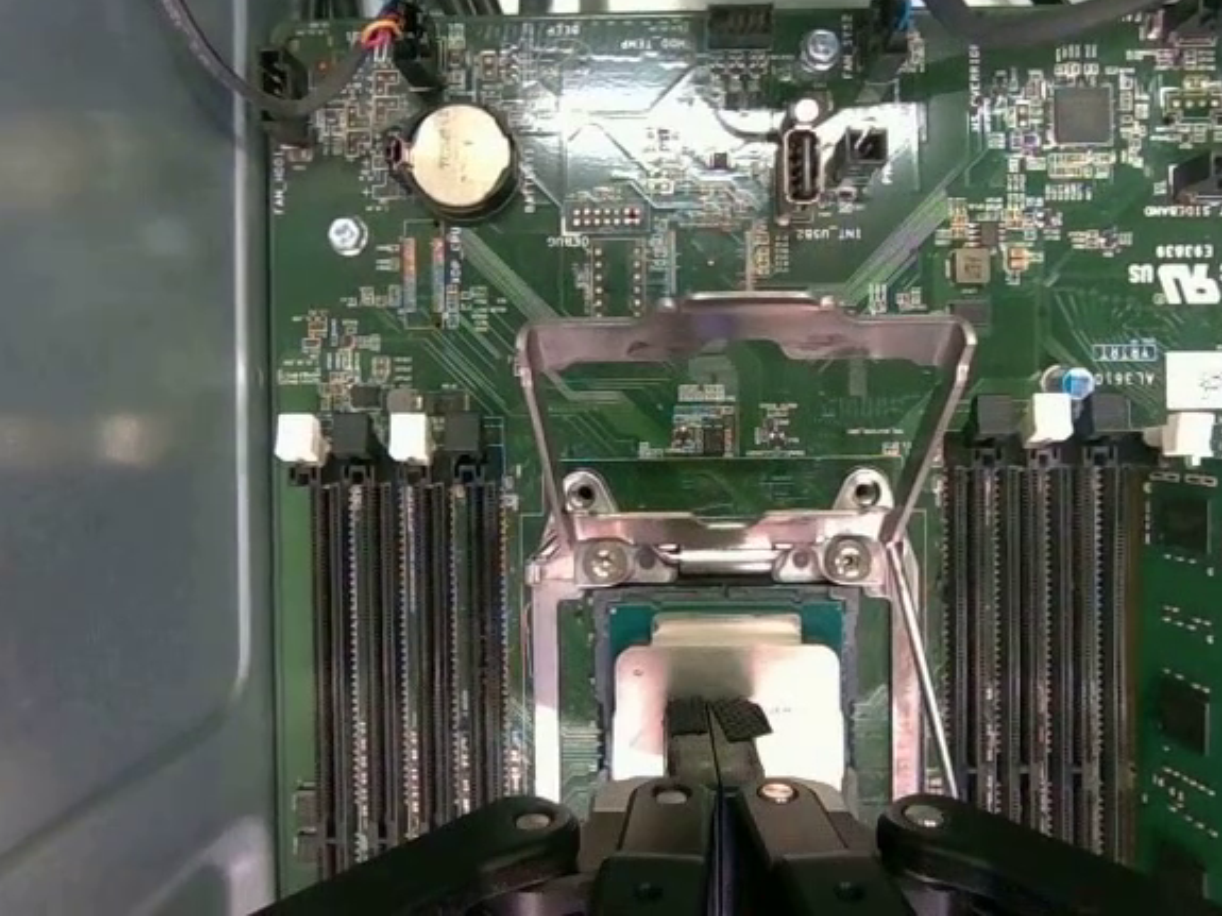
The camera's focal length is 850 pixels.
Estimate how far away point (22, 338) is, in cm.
10.7
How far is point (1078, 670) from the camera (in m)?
0.162
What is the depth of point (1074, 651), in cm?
16.2
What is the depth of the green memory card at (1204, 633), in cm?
14.6
